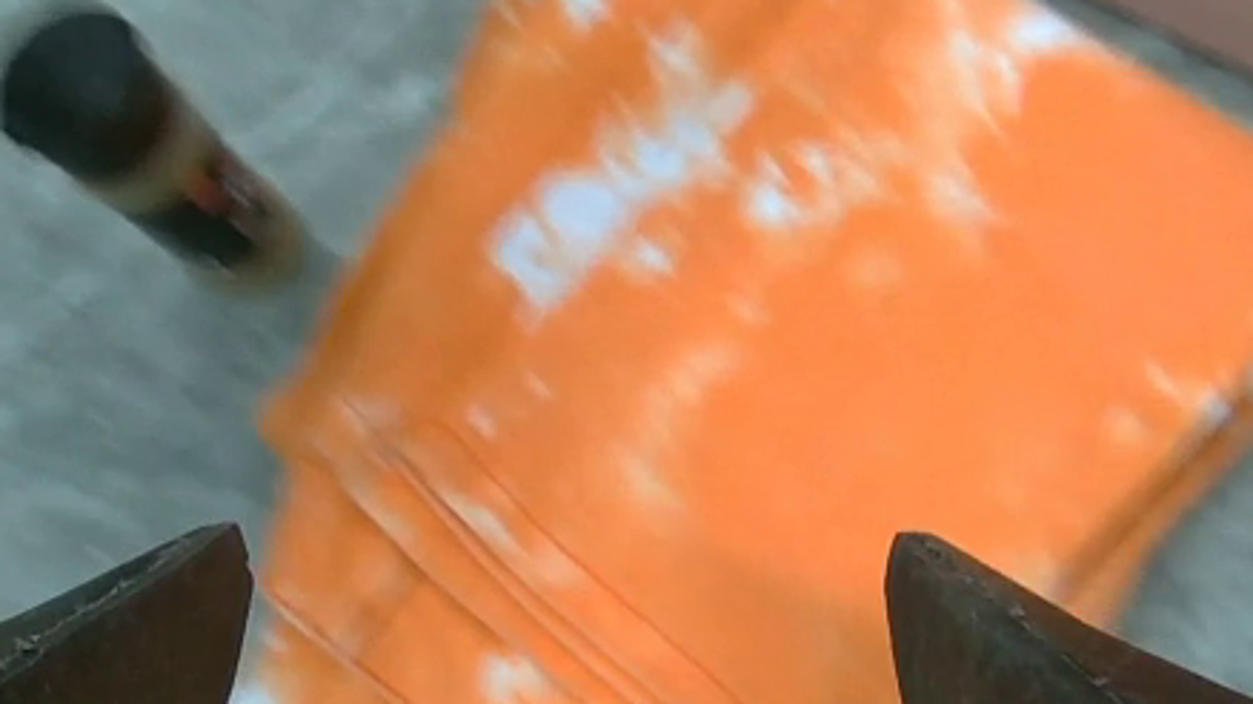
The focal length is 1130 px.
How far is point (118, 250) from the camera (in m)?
0.380
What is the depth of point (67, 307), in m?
0.377
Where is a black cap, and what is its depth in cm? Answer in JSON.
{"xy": [84, 98], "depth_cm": 27.1}
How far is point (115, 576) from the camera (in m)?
0.123
